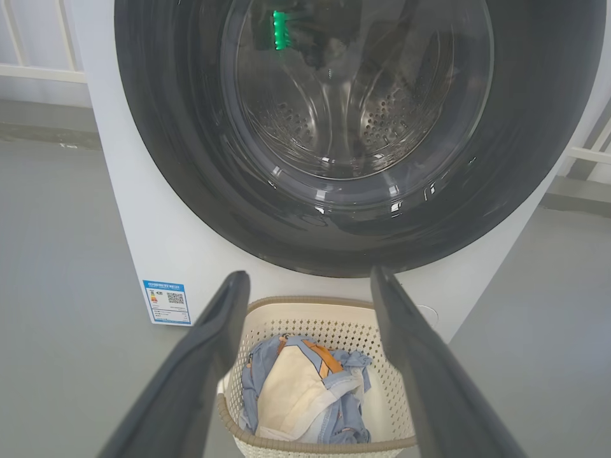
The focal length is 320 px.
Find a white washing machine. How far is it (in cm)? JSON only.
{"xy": [335, 132], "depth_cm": 42.2}
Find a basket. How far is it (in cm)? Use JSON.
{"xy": [337, 320], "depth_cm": 53.0}
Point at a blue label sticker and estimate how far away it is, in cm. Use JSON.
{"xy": [165, 293], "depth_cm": 50.9}
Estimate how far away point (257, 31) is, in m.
0.332
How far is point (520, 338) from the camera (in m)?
0.672
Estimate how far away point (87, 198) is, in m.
0.853
